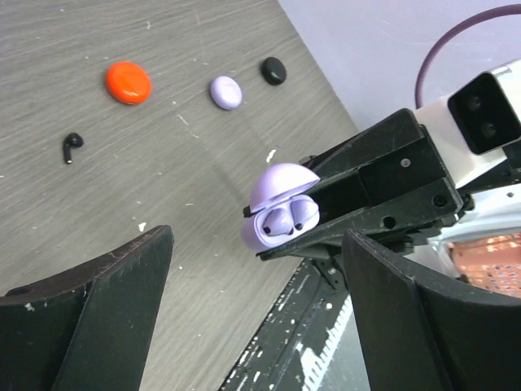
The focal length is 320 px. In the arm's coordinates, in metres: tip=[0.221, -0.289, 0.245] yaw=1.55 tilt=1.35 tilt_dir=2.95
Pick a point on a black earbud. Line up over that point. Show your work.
Black earbud: at (73, 140)
Spot straight below the gripper: (115, 284)
Gap right in the picture ≈ -0.068 m
Gap up in the picture ≈ 0.132 m
Picture right, in the arm's axes = (cos(yaw), sin(yaw)) = (cos(1.55), sin(1.55)) = (0.021, 1.000)
Picture up, in the arm's axes = (-sin(yaw), cos(yaw)) = (-1.000, 0.021)
Move = gap right * picture right + gap up * picture up = -0.068 * (0.021, 1.000) + 0.132 * (-1.000, 0.021) = (-0.133, -0.065) m
New position = tip + move = (0.221, -0.289) + (-0.133, -0.065) = (0.088, -0.354) m
Distance to move = sqrt((-0.133)^2 + (-0.065)^2) = 0.148 m
Lined up to begin with (within 0.02 m)? 0.148 >= 0.02, so no
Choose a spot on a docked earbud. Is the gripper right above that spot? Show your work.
Docked earbud: at (278, 224)
Spot straight below the gripper: (115, 284)
Gap right in the picture ≈ 0.016 m
Gap up in the picture ≈ 0.008 m
Picture right, in the arm's axes = (cos(yaw), sin(yaw)) = (cos(1.55), sin(1.55)) = (0.021, 1.000)
Picture up, in the arm's axes = (-sin(yaw), cos(yaw)) = (-1.000, 0.021)
Move = gap right * picture right + gap up * picture up = 0.016 * (0.021, 1.000) + 0.008 * (-1.000, 0.021) = (-0.008, 0.016) m
New position = tip + move = (0.221, -0.289) + (-0.008, 0.016) = (0.213, -0.273) m
Distance to move = sqrt((-0.008)^2 + 0.016^2) = 0.018 m
Lined up (within 0.02 m)? 0.018 < 0.02, so yes
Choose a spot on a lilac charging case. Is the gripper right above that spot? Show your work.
Lilac charging case: at (281, 185)
Spot straight below the gripper: (115, 284)
Gap right in the picture ≈ 0.009 m
Gap up in the picture ≈ 0.024 m
Picture right, in the arm's axes = (cos(yaw), sin(yaw)) = (cos(1.55), sin(1.55)) = (0.021, 1.000)
Picture up, in the arm's axes = (-sin(yaw), cos(yaw)) = (-1.000, 0.021)
Move = gap right * picture right + gap up * picture up = 0.009 * (0.021, 1.000) + 0.024 * (-1.000, 0.021) = (-0.024, 0.010) m
New position = tip + move = (0.221, -0.289) + (-0.024, 0.010) = (0.197, -0.279) m
Distance to move = sqrt((-0.024)^2 + 0.010^2) = 0.026 m
Lined up (within 0.02 m)? 0.026 >= 0.02, so no
